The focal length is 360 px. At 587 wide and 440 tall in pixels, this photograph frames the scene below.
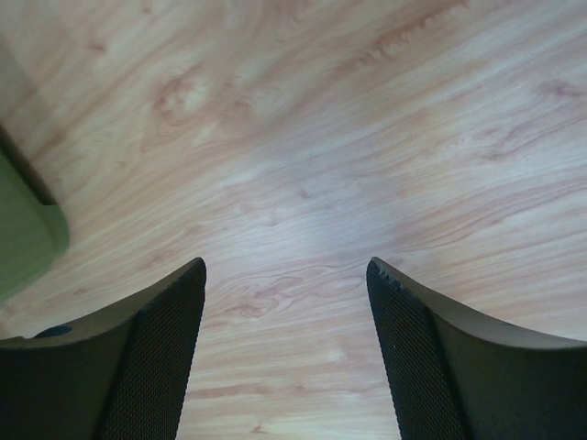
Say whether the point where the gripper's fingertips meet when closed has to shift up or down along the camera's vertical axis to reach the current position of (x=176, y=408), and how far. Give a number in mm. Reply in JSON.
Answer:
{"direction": "down", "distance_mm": 40}

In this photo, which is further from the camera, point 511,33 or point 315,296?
point 315,296

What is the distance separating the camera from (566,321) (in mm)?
235

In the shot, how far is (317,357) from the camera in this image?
1.083 ft

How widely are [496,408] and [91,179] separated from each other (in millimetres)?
360

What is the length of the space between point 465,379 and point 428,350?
0.018 m

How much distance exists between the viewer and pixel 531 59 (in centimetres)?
18.2

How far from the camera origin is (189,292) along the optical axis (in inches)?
4.84

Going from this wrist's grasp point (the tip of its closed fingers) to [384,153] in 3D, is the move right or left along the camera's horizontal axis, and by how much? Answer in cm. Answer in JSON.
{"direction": "right", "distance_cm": 6.3}

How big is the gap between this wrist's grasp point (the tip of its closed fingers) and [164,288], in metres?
0.057

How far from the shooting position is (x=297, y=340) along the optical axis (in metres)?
0.330

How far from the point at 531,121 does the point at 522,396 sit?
0.618ft

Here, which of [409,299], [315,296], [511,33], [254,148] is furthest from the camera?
[315,296]

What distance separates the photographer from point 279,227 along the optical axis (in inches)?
11.16

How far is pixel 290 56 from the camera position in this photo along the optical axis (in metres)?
0.224

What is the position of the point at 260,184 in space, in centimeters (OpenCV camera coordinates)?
(-2.2, -2.6, 27.3)

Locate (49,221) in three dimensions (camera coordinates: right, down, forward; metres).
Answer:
(-0.241, 0.003, 0.351)

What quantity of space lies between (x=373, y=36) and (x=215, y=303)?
0.267 meters

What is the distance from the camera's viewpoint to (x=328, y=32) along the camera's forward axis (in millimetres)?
211

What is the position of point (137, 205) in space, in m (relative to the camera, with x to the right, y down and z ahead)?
(-0.141, -0.012, 0.329)

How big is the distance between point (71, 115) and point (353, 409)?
0.377 meters

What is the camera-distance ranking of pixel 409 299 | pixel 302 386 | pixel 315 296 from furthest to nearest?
pixel 302 386 → pixel 315 296 → pixel 409 299

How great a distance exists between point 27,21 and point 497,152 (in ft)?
1.184

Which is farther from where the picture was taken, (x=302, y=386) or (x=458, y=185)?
(x=302, y=386)

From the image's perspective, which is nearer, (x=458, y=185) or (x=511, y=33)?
(x=511, y=33)

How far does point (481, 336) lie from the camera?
0.068m

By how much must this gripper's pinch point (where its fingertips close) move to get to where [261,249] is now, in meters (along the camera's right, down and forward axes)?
(-0.022, 0.006, 0.150)
